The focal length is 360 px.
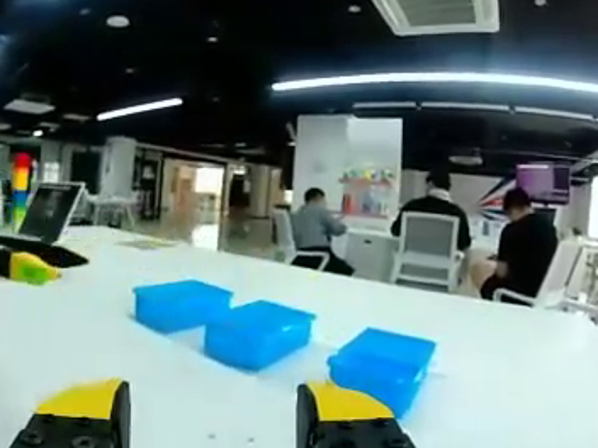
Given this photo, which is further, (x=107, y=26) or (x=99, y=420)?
(x=107, y=26)

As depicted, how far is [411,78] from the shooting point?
3698 mm

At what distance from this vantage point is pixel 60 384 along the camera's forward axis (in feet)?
1.09

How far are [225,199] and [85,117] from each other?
2.43m

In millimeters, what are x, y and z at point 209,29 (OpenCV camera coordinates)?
(-784, -1921, 3084)

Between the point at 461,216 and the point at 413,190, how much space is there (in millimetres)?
2601

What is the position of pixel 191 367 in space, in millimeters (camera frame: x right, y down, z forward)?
(-145, 206, 465)

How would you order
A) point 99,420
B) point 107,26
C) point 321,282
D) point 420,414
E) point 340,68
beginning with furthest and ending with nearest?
point 340,68 → point 107,26 → point 321,282 → point 420,414 → point 99,420

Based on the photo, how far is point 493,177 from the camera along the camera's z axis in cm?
495.5

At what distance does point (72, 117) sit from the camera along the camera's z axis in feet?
14.15

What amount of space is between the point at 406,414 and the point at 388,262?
297.8 centimetres

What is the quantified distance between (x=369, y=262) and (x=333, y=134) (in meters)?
2.02

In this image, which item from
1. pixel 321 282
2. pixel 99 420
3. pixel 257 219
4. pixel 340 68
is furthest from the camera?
pixel 257 219

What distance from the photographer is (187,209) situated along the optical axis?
4.53 meters

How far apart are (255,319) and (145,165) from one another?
4.51 metres

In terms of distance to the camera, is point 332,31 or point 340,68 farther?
point 340,68

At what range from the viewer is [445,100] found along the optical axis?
461.6cm

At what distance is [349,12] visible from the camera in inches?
106.42

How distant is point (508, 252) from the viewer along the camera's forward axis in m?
1.98

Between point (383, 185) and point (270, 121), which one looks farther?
point (270, 121)

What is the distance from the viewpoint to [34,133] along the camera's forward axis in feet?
14.01

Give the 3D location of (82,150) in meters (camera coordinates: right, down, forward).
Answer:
(-3.129, -1.111, 4.495)

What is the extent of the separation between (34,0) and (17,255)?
11.246 ft
